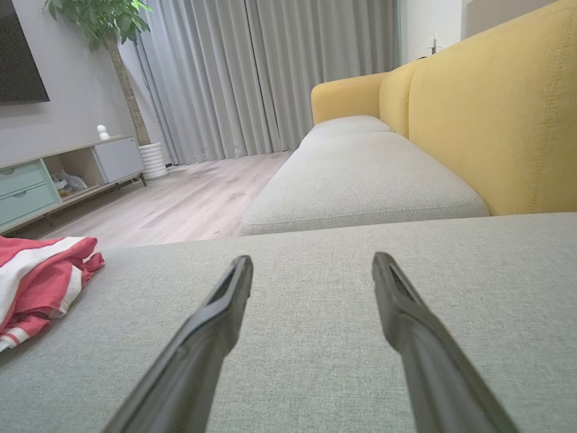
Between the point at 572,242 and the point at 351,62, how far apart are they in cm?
348.9

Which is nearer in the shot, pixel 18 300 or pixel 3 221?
pixel 18 300

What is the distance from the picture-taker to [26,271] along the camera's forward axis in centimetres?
33.9

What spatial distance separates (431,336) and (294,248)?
0.345 meters

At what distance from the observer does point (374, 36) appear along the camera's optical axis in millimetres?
3211

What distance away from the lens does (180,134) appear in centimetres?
392.7

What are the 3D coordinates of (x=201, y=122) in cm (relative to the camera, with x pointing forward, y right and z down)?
(383.1, -106.2, -115.0)

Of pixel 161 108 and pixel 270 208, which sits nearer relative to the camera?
pixel 270 208

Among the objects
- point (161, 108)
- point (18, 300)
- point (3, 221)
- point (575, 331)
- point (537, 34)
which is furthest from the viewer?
point (161, 108)

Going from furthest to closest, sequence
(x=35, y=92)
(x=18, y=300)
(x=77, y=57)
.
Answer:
(x=77, y=57) → (x=35, y=92) → (x=18, y=300)

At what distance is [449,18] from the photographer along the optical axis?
1.657 m

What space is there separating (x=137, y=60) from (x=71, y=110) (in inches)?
49.84

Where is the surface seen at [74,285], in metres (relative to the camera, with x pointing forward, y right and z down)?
(0.378, -0.267, 0.086)

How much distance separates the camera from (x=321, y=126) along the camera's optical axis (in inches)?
89.42

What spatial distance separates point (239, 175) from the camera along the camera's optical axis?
9.449ft

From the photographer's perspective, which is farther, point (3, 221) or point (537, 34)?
point (3, 221)

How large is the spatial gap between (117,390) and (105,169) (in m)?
2.794

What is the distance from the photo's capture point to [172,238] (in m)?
1.630

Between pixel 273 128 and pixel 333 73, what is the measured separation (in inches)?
36.22

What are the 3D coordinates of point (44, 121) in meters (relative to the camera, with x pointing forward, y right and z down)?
(2.508, -1.947, -0.755)

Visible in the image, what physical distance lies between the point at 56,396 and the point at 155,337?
8.6 centimetres

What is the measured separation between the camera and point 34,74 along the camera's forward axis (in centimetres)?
237.8

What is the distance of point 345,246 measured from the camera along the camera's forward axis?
0.388 meters
